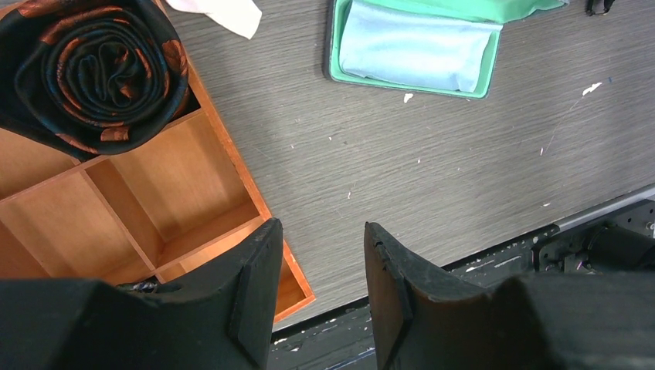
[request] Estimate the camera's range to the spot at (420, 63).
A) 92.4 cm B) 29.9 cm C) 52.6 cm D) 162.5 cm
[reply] B) 29.9 cm
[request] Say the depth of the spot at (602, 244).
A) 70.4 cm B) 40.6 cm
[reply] B) 40.6 cm
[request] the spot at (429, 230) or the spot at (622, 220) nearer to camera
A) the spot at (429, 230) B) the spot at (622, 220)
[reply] A) the spot at (429, 230)
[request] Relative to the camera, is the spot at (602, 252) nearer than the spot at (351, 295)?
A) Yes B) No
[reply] B) No
